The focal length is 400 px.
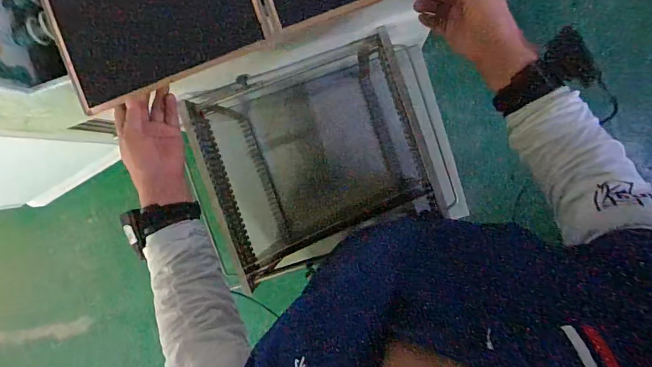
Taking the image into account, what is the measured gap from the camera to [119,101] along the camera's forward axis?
55.7cm

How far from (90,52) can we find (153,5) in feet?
0.368

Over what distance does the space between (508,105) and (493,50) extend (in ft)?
0.234

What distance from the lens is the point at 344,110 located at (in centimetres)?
97.8

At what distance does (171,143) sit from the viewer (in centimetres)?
57.7

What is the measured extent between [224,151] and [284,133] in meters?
0.173

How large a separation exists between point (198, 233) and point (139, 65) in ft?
0.865

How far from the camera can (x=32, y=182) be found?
1784 mm

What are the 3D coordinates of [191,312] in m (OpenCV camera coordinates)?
(-0.159, 0.152, 0.473)

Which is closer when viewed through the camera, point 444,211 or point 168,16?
point 168,16

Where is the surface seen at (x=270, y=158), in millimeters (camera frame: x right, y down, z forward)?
(-143, -65, 1042)

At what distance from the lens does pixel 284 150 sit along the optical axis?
1.039 metres

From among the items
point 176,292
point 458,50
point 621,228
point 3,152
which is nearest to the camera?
point 621,228

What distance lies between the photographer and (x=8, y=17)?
0.594m

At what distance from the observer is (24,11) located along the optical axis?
57.6 cm

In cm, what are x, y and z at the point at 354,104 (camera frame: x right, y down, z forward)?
(6.8, -19.0, 96.3)

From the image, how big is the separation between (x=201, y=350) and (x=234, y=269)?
0.381m

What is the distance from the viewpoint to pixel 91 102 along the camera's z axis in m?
0.576

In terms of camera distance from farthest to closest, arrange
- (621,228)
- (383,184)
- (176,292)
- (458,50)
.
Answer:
(383,184), (458,50), (176,292), (621,228)

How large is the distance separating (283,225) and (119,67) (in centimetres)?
58.0

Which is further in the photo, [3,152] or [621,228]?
[3,152]

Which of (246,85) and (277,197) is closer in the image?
(246,85)

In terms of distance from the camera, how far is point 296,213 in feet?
3.450
